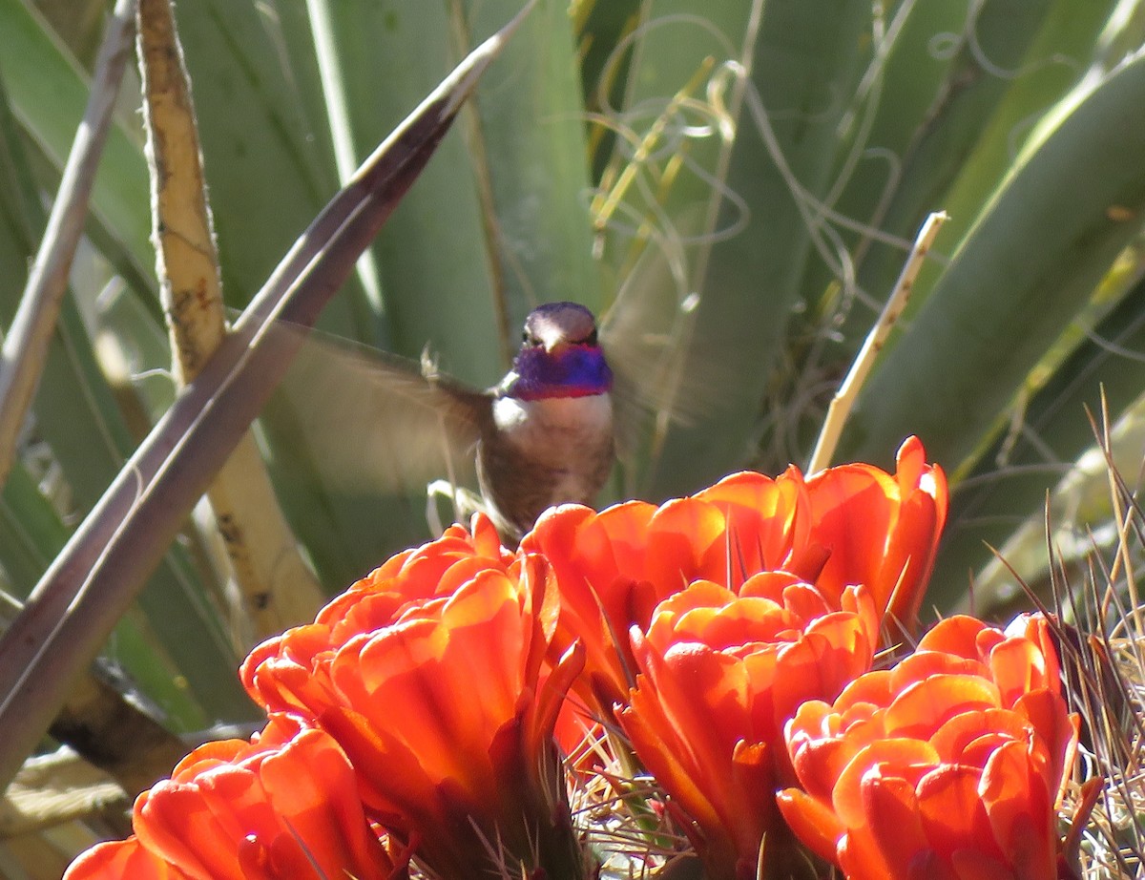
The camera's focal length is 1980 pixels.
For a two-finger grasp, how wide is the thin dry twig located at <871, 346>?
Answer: Roughly 0.3 cm
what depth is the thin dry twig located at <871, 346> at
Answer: Roughly 32.2 cm
